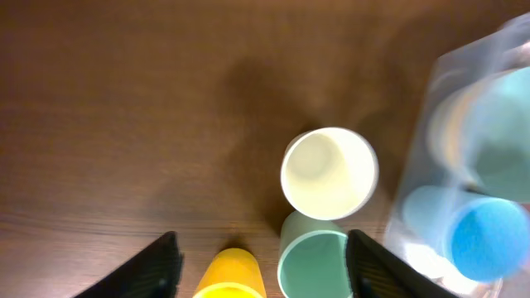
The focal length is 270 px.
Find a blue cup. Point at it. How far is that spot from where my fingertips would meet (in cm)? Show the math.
Where the fingertips would meet: pixel (263, 244), depth ≈ 9.5 cm
Blue cup: pixel (469, 224), depth ≈ 24.4 cm
Ahead = object depth - fingertip depth = 24.4 - 9.5 = 14.9 cm
Right of the fingertips ≈ 18.7 cm
Down from the fingertips ≈ 3.5 cm
Distance = sqrt(ahead^2 + right^2 + down^2) = sqrt(14.9^2 + 18.7^2 + 3.5^2) = 24.2 cm
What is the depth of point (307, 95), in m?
0.293
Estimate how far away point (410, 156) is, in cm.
30.3
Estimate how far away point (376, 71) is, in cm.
29.1
